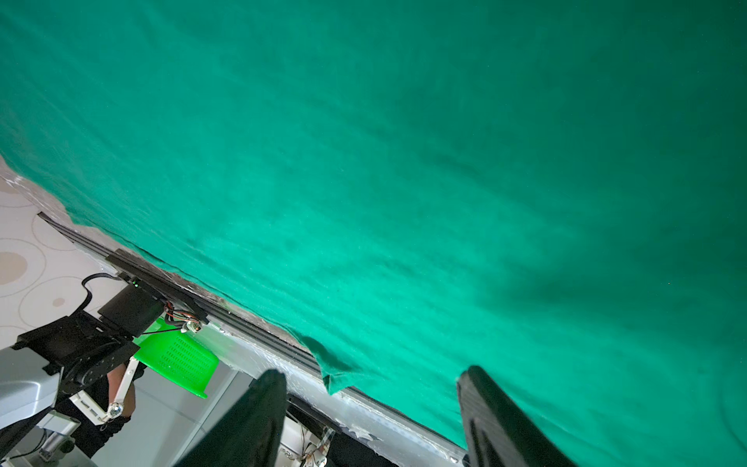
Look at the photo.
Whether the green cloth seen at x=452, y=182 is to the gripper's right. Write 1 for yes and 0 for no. 1
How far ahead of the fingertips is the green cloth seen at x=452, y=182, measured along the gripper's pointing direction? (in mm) 8
